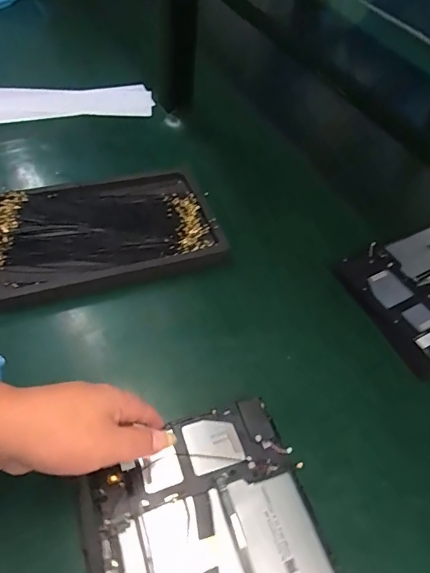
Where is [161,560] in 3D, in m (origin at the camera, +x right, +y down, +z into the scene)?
(-0.036, 0.185, 0.304)

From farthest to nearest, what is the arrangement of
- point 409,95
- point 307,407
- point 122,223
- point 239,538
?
point 409,95, point 122,223, point 307,407, point 239,538

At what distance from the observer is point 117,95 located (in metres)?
0.687

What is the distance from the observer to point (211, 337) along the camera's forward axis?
436 millimetres

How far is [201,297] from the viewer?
46.1cm

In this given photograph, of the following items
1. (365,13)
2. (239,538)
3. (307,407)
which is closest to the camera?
(239,538)

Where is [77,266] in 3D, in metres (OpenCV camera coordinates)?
(-0.144, -0.021, 0.463)

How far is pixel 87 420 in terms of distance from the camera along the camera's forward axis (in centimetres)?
29.1

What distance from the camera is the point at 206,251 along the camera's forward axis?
19.20 inches

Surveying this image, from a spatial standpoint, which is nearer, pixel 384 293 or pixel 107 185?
pixel 384 293

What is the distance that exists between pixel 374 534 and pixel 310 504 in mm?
58

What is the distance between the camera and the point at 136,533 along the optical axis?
0.313 meters

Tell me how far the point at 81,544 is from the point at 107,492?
0.037 metres

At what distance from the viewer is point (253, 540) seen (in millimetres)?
315

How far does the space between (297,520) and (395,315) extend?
0.229 metres

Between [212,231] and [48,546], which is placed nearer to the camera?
[48,546]

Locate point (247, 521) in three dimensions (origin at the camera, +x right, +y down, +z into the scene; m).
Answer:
(0.023, 0.170, 0.324)

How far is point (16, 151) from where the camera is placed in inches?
22.95

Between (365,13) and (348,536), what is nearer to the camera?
(348,536)

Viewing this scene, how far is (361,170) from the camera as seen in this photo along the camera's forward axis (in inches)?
41.65

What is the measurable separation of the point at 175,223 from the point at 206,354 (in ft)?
0.520

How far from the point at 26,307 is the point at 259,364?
0.232 meters

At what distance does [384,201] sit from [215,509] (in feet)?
2.867
